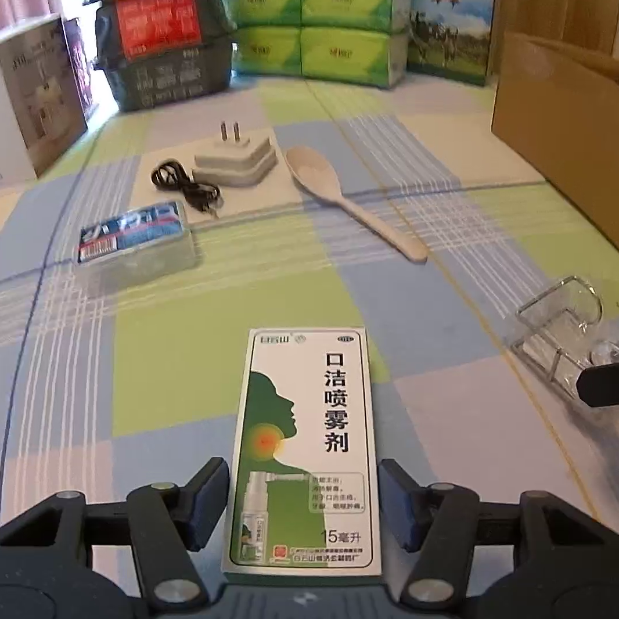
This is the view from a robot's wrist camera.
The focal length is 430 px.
For my lab report, what is the width of the green-and-white spray box?
(a) 0.6 inches
(b) 0.9 inches
(c) 2.0 inches
(d) 1.4 inches
Answer: (c) 2.0 inches
How far is the checked tablecloth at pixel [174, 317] located from the green-and-white spray box at pixel [305, 450]?
(a) 2.5 inches
(b) 1.7 inches
(c) 5.7 inches
(d) 3.8 inches
Answer: (c) 5.7 inches
